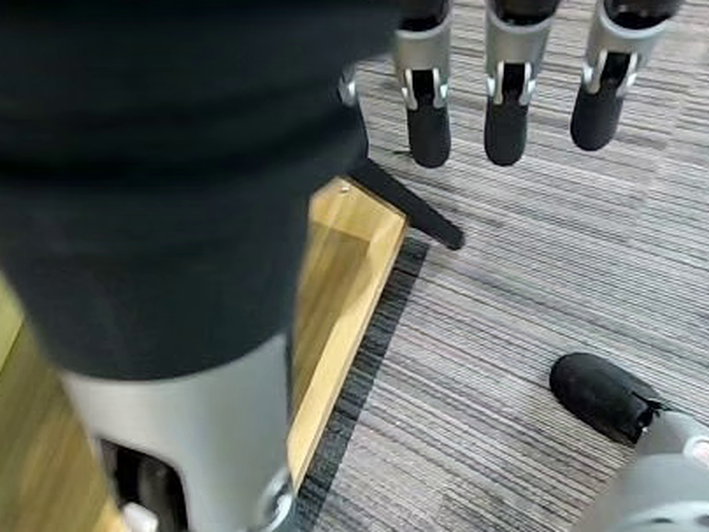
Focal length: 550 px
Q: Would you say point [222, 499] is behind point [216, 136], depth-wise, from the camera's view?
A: Yes.
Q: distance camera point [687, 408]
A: 511 mm.
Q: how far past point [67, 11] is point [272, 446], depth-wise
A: 30 mm.
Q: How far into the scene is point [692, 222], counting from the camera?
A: 548 mm.
